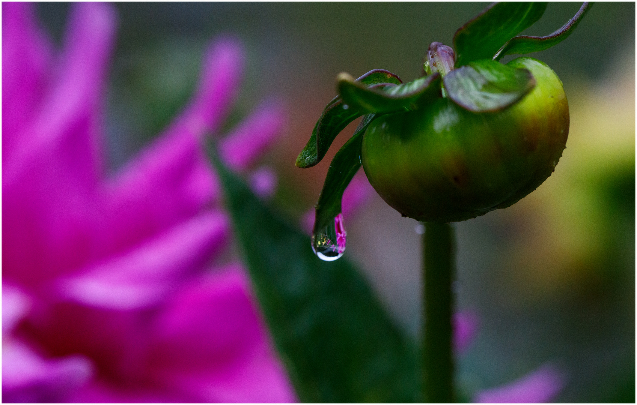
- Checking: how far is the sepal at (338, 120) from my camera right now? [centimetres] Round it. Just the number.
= 9
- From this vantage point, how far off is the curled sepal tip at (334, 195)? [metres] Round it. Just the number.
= 0.09
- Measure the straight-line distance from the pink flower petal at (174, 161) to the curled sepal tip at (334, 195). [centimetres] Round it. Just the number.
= 8
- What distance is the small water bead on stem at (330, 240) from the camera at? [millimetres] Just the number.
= 98
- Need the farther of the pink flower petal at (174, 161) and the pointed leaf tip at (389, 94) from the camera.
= pink flower petal
